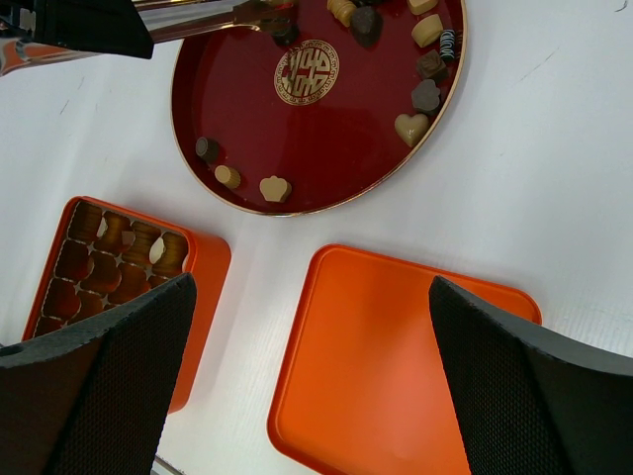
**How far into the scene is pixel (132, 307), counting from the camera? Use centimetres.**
10.6 cm

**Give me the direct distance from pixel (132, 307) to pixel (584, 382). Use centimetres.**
10.4 cm

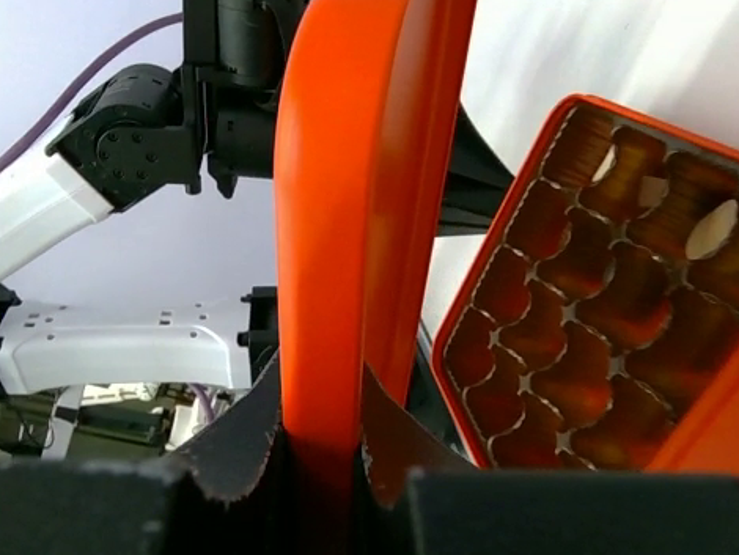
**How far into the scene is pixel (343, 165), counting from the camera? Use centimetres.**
7.3 cm

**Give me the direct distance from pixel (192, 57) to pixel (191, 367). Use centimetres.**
24.0 cm

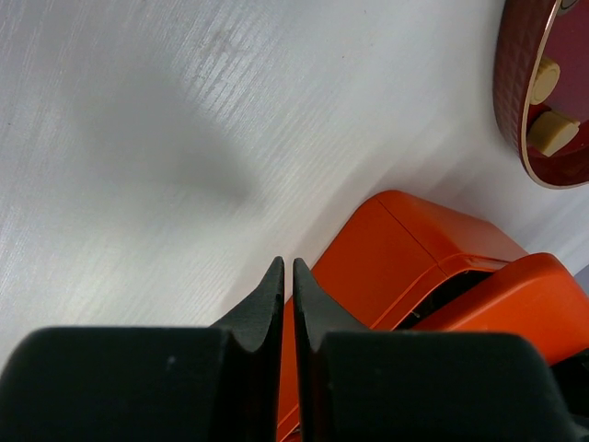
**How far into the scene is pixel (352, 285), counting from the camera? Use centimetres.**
19.4 cm

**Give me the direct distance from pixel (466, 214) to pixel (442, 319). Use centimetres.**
10.4 cm

